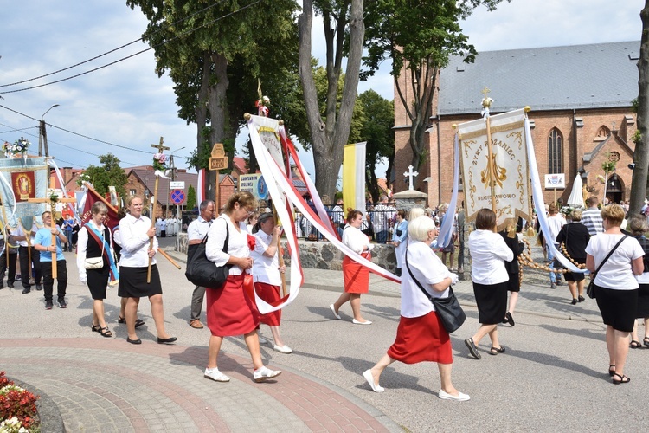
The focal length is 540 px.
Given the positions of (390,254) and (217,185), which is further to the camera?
(390,254)

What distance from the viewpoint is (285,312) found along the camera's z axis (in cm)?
917

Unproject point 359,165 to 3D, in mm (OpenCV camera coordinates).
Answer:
(719, -1038, 11008)

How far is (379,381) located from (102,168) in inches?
2467

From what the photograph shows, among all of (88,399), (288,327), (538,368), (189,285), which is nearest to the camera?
(88,399)

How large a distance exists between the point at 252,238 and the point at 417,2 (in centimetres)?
2377

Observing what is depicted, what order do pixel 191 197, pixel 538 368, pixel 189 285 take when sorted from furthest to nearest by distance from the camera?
pixel 191 197 → pixel 189 285 → pixel 538 368

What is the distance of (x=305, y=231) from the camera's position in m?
16.5

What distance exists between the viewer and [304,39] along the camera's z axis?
57.7 ft

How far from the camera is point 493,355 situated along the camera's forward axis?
251 inches

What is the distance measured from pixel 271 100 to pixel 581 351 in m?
28.2

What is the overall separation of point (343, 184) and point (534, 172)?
4409 mm

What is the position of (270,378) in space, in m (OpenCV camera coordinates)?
(-0.53, 1.59, 5.26)

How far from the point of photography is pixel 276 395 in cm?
489

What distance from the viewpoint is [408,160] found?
158 ft

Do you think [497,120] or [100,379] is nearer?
[100,379]

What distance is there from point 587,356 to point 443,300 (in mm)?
2681

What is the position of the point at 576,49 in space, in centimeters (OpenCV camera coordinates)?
(2309, -1525, 4916)

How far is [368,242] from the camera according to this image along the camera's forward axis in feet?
27.3

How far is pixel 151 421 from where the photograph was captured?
4242mm

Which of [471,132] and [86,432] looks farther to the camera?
[471,132]

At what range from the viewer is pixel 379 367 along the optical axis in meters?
5.02

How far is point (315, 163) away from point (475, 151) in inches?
394
